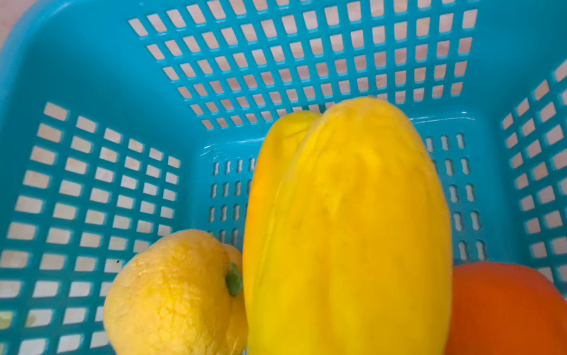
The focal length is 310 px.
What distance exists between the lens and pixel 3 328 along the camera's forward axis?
141mm

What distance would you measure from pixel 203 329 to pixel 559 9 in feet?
0.64

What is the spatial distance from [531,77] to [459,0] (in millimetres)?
53

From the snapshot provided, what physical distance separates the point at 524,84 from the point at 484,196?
0.06 metres

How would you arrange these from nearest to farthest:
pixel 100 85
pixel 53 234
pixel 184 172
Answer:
pixel 53 234 < pixel 100 85 < pixel 184 172

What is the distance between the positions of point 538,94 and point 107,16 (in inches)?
8.22

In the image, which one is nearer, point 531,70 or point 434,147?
point 531,70

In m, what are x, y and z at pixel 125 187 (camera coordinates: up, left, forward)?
(-0.005, 0.090, 0.193)

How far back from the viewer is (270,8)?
0.15 m

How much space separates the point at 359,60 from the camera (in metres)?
0.17

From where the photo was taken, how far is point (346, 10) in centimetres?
14.3

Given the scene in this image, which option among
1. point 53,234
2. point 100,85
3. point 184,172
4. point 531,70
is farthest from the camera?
point 184,172

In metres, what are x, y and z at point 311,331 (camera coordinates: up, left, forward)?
(-0.026, -0.005, 0.056)

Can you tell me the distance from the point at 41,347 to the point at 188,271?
0.235ft

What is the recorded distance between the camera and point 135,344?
137 mm

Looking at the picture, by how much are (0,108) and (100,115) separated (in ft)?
0.14

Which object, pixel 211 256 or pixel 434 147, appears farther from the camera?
pixel 434 147

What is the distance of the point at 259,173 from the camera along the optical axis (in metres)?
0.16

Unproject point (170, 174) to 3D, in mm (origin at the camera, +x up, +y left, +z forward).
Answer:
(3, 75, 223)

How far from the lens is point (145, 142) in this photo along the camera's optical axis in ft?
0.68

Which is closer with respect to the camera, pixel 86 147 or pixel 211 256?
pixel 211 256

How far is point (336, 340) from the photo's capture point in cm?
5.4

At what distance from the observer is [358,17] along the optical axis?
0.493 ft
